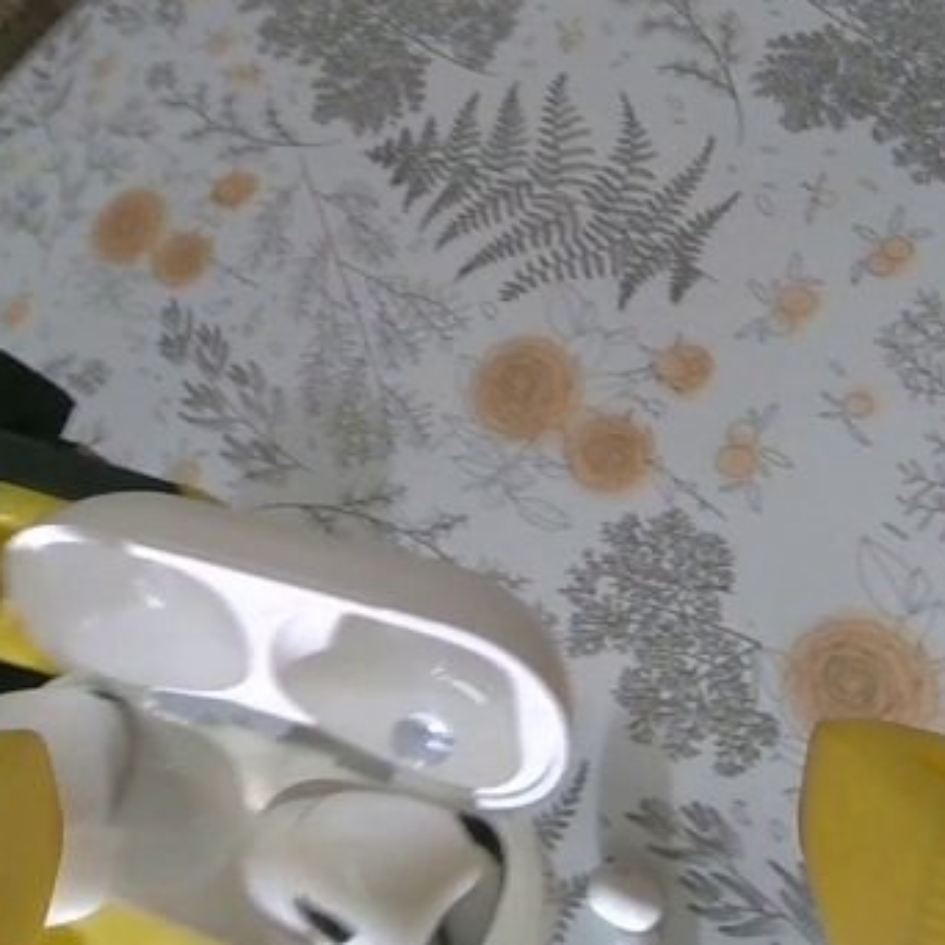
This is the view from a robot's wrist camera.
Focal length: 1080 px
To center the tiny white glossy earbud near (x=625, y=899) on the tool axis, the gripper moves 6 centimeters right and 19 centimeters down.
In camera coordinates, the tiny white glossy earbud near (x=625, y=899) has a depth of 30 centimeters.
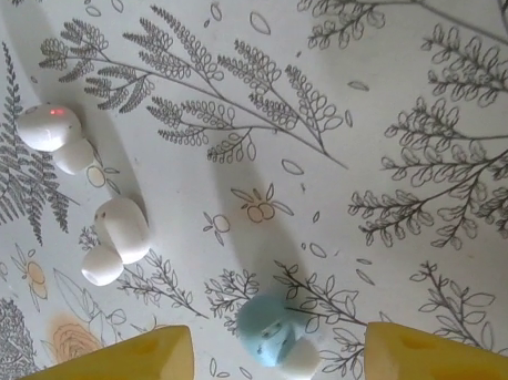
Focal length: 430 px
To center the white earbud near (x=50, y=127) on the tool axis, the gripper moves 7 centimeters left and 3 centimeters up.
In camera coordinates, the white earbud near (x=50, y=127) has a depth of 14 centimeters.
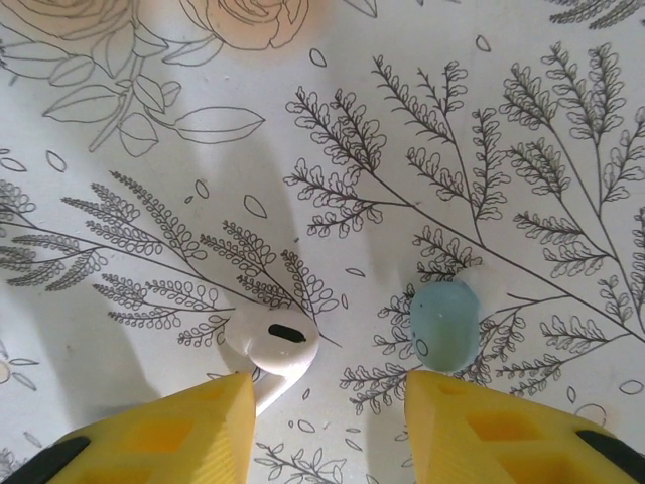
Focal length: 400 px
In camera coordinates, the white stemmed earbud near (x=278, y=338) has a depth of 10 centimeters.
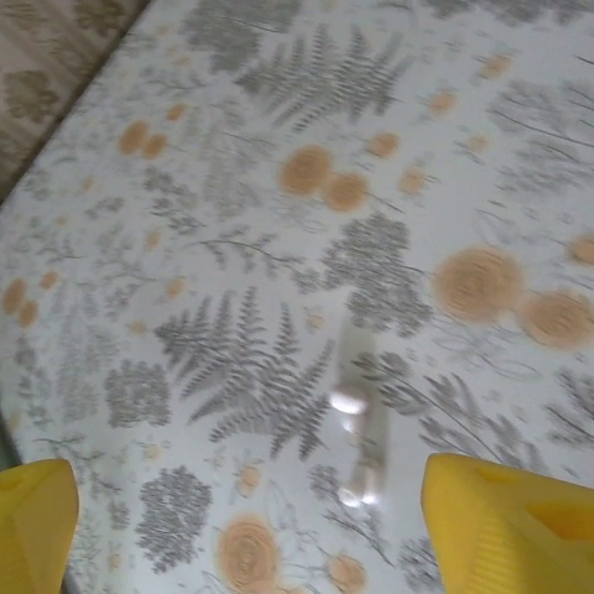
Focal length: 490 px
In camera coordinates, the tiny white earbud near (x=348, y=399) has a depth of 26 centimeters.
